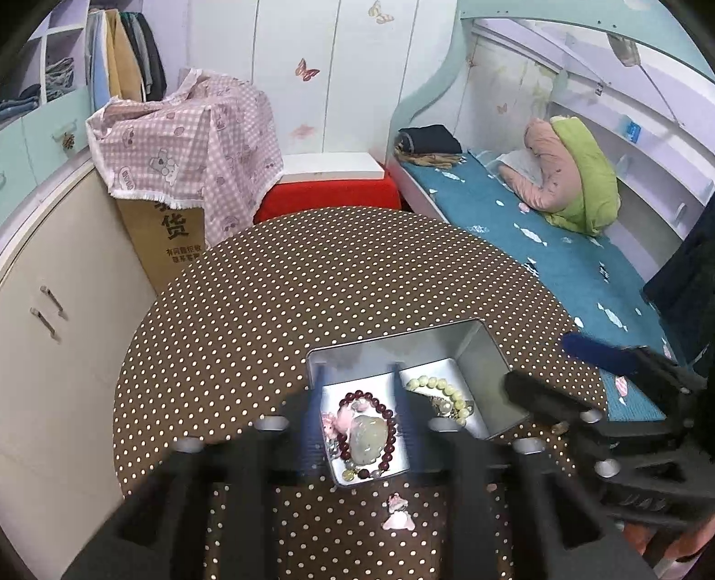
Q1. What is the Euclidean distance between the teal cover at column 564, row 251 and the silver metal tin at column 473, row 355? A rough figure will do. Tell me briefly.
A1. ~1135 millimeters

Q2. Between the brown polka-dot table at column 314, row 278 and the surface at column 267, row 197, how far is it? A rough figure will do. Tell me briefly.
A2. approx 1038 millimeters

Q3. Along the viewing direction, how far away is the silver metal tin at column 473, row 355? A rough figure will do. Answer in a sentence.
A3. That's 232 millimeters.

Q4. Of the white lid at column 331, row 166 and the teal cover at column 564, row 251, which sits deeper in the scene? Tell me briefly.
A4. The white lid, by depth.

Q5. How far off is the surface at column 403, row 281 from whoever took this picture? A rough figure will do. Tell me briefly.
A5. Close to 339 millimeters.

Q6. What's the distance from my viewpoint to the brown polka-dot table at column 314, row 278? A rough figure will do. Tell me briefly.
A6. Roughly 330 millimeters.

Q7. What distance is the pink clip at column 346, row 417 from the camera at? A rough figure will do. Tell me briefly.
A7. Maybe 217 millimeters.

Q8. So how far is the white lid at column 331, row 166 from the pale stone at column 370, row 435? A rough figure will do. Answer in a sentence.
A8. It's about 1365 millimeters.

